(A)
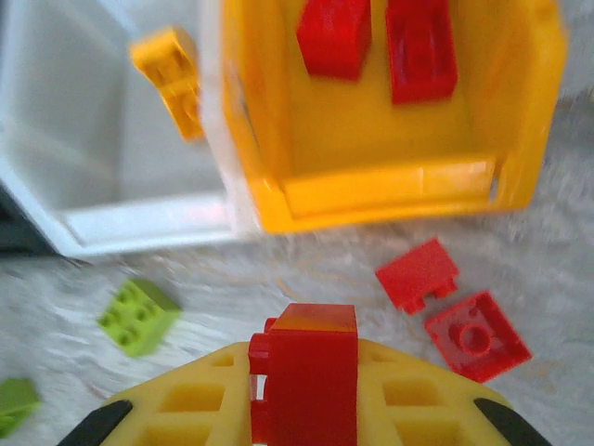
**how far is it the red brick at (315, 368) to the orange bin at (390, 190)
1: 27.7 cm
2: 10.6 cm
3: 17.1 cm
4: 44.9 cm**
2

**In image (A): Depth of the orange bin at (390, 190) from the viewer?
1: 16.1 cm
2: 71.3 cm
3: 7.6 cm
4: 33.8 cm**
1

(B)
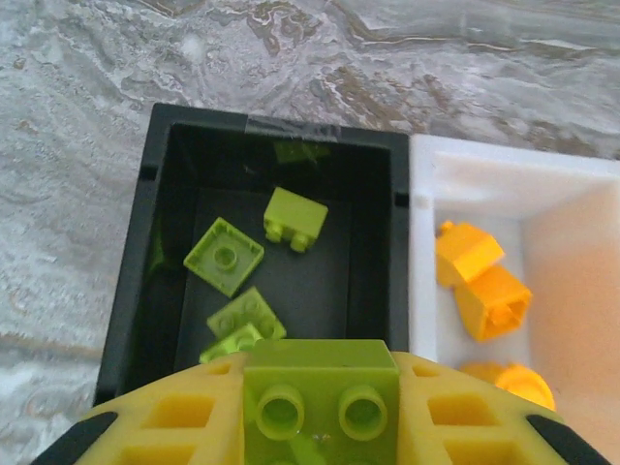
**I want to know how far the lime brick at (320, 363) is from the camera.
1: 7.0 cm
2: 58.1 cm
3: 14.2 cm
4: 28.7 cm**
1

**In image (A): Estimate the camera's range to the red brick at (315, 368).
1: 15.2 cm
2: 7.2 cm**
2

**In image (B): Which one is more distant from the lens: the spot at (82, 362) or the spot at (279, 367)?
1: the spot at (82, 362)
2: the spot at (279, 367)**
1

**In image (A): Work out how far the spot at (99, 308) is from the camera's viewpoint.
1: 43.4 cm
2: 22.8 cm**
2

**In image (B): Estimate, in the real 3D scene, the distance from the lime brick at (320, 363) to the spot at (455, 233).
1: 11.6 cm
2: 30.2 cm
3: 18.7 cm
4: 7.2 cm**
3

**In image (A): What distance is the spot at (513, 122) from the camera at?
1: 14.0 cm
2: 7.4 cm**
1

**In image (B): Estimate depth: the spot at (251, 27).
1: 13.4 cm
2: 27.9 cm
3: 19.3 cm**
2

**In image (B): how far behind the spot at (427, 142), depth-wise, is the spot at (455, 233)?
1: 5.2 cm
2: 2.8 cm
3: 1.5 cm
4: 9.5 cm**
1

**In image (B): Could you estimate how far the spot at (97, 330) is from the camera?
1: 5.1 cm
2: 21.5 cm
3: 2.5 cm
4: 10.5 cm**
2

